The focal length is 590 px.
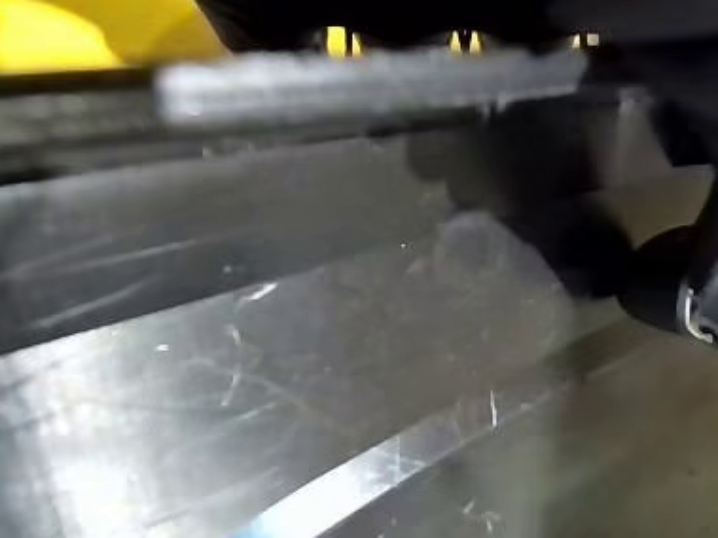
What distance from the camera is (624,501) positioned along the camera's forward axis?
0.12 meters

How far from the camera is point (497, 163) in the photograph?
0.10m

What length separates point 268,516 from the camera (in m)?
0.09

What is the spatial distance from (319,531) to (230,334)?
33 mm

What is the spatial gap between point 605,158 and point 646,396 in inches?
2.05

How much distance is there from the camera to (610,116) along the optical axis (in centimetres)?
10.7

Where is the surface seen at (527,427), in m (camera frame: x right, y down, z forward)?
(0.031, 0.029, 0.105)

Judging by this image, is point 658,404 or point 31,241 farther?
point 658,404

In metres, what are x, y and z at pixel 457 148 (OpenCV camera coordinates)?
(0.016, -0.019, 0.093)

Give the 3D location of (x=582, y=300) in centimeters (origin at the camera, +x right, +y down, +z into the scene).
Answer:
(4.3, 0.6, 10.8)

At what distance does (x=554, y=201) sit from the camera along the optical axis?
10.3cm

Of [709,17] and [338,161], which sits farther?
[338,161]

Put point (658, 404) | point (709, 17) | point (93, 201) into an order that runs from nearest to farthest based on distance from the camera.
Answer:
point (709, 17) < point (93, 201) < point (658, 404)

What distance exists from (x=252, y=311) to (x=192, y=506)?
27mm

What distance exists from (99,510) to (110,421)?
11 millimetres

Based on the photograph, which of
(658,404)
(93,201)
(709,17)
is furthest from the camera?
(658,404)

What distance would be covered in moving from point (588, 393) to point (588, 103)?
0.180 ft

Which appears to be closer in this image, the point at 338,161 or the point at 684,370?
the point at 338,161

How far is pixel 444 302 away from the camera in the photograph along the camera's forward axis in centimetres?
9.5

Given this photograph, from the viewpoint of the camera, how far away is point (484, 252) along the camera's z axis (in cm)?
9.8

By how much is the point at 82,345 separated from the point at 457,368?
0.175ft

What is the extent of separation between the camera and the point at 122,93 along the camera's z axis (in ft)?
0.23

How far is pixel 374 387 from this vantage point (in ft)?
0.30
